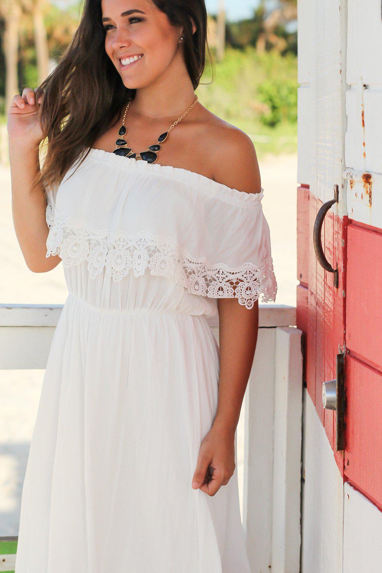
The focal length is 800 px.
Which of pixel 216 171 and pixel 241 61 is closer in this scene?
pixel 216 171

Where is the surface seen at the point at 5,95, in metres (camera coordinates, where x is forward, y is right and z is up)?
(27.67, -6.46, 6.63)

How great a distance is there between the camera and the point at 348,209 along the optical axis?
1.37 m

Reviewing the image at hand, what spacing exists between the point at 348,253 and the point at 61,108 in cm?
78

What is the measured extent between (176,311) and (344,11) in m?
0.67

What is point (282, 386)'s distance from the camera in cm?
194

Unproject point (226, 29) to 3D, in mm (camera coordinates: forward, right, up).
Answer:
(30396, 1349, 9741)

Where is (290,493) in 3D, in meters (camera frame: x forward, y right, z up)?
(1.93, 0.24, -0.50)

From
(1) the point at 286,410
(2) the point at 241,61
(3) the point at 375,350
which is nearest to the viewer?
(3) the point at 375,350

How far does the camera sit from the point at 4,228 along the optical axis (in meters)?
11.3

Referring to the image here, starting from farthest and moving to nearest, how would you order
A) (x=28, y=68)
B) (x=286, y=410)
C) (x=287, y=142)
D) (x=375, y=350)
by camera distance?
(x=28, y=68), (x=287, y=142), (x=286, y=410), (x=375, y=350)

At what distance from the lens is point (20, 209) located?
5.78 feet

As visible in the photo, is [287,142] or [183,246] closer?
[183,246]

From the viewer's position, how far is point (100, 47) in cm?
182

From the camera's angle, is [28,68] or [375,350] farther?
[28,68]

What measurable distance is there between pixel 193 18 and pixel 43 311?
29.1 inches

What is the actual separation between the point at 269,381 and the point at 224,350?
307 mm

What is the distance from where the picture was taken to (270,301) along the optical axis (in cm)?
170

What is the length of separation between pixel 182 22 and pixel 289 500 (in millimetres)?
1133

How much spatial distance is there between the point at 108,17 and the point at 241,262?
593 mm

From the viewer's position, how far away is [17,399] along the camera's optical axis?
561 centimetres

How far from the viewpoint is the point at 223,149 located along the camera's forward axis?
166 cm

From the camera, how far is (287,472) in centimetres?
193
